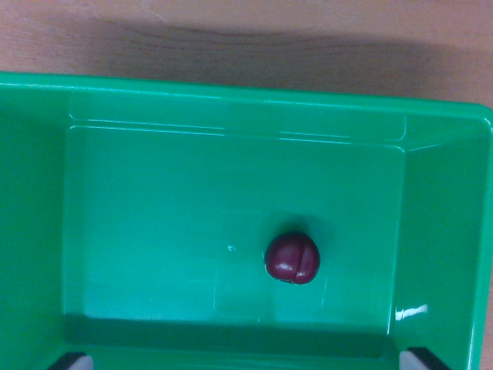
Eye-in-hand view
The real width of the dark red fruit is roughly 5 cm.
